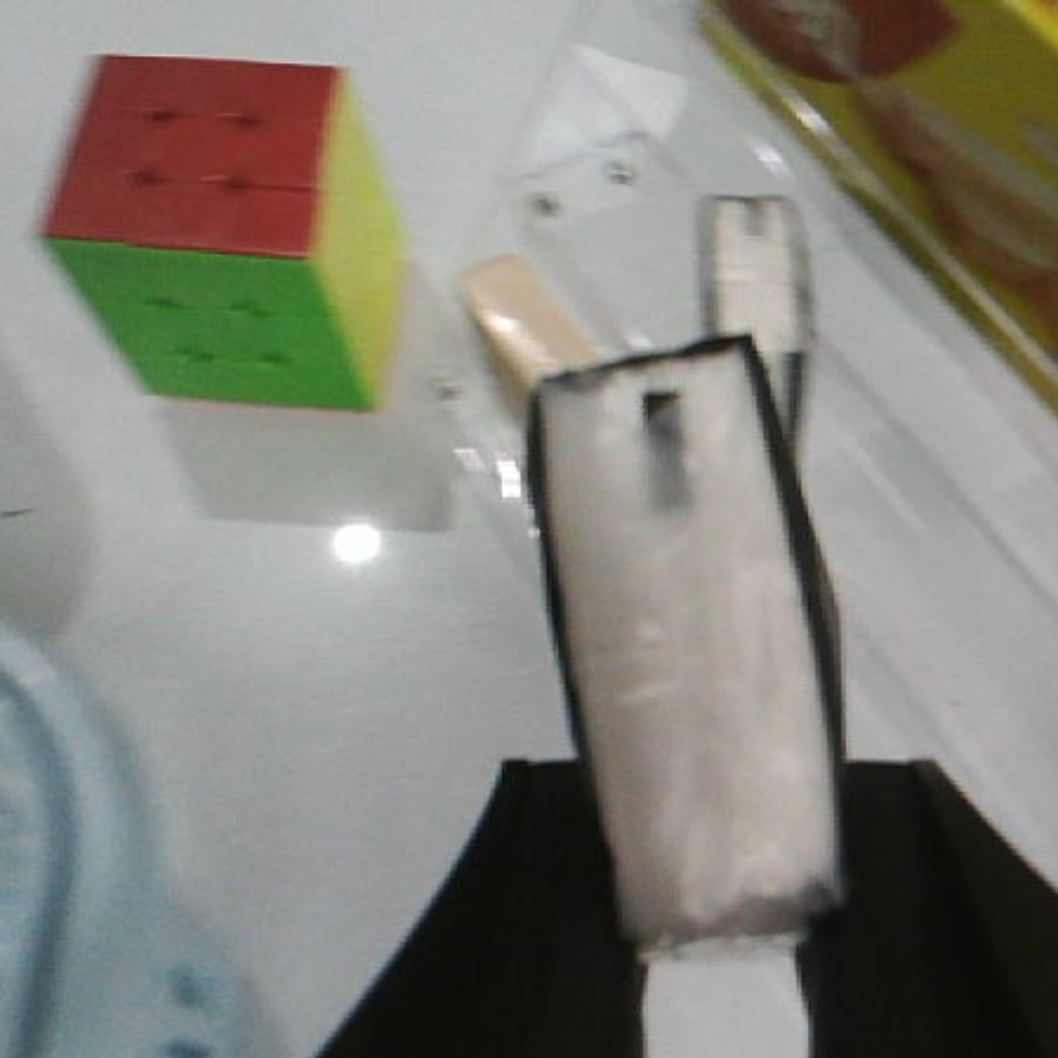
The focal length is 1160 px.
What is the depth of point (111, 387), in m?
0.461
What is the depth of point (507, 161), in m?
0.522
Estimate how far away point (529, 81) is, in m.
0.547
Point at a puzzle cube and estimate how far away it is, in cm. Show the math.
Pixel: (222, 222)
Edge pixels: (49, 218), (401, 242)
Size in pixels = √((401 - 49)² + (242 - 218)²) = 353 px
Physical size ≈ 12.5 cm
Depth = focal length · physical size / size in pixels = 1160 · 12.5 / 353 = 41.1 cm
